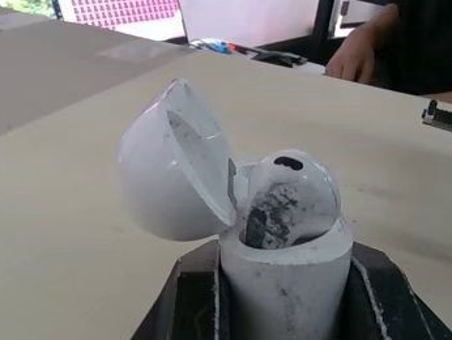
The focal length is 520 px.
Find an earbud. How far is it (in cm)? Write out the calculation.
Location: (294, 195)
Endpoints: (249, 196), (339, 205)
Size in the image = √((339 - 249)² + (205 - 196)²) = 90 px
Actual size ≈ 1.4 cm
Depth = focal length × actual size / size in the image = 520 × 1.4 / 90 = 8.1 cm
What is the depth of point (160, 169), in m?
0.066
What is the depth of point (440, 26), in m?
0.930
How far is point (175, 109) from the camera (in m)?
0.074
